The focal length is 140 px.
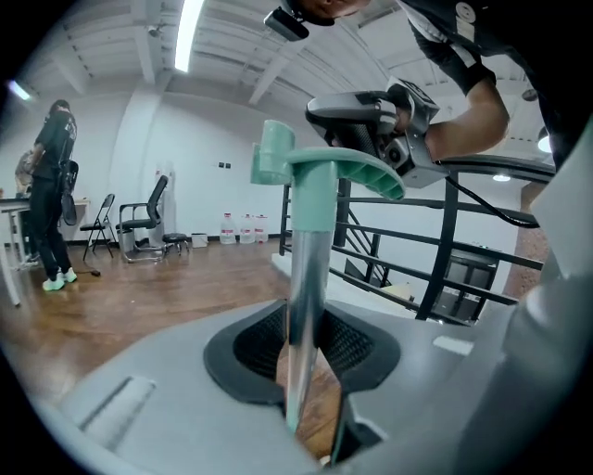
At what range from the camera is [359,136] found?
14.2 centimetres

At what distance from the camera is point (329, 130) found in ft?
0.48

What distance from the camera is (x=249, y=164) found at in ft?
8.15

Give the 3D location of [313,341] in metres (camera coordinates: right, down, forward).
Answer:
(0.011, 0.075, 0.083)

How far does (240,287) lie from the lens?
1029mm

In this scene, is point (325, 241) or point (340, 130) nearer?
point (325, 241)

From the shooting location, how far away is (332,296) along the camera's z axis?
886 mm

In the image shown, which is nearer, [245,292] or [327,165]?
[327,165]

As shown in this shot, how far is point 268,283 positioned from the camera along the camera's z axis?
114.6 centimetres

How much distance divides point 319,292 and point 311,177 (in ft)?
0.22

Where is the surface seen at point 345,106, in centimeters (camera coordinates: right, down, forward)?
(5.3, -14.3, 12.0)

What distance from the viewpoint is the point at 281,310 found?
8.7cm

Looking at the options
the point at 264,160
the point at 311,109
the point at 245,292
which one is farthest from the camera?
the point at 245,292

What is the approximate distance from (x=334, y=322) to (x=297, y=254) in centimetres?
4.6

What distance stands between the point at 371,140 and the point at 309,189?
0.459 ft

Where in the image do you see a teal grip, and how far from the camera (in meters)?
(319, 172), 0.071 meters

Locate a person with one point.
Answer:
(51, 195)

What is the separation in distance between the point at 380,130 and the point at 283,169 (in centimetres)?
15.4

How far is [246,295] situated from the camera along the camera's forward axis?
0.92 meters
